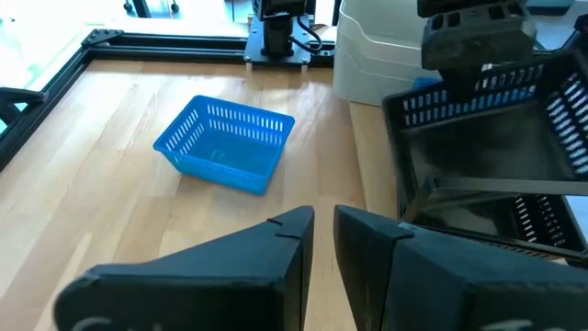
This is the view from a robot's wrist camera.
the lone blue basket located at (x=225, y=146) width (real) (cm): 16.1
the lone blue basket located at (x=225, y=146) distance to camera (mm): 466
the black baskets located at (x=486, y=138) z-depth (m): 0.350
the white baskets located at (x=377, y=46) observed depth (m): 0.397
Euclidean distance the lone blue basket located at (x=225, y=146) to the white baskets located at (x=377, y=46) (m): 0.263
